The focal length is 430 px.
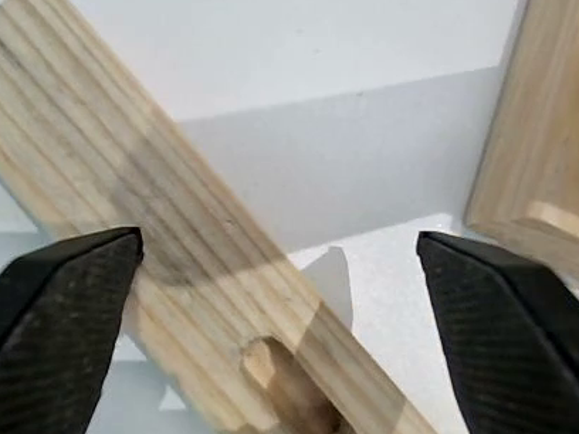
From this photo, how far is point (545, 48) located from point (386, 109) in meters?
0.050

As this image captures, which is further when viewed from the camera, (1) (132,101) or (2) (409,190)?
(2) (409,190)

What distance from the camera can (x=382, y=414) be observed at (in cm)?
10.5

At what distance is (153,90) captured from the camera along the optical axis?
0.430 ft

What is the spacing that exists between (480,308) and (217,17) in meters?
0.115

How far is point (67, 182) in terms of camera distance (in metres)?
0.104

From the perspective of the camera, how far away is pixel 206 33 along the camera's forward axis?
0.136 m

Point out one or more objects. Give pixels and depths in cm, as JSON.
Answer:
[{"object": "leg", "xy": [98, 134], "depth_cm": 10.7}]

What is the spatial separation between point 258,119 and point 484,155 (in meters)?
0.076

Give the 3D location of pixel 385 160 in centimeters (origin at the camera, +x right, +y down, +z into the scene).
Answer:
(3.1, -1.8, 14.0)

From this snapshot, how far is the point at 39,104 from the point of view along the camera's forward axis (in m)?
0.106

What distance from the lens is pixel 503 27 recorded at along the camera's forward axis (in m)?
0.157

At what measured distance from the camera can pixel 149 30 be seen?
0.437ft

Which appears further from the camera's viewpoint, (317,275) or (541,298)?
(317,275)

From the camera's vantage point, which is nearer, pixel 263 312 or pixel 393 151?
pixel 263 312

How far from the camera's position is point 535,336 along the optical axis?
2.35 inches

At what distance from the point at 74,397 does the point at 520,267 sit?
7.6 centimetres

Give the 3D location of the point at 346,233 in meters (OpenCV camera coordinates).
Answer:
(0.018, 0.005, 0.133)
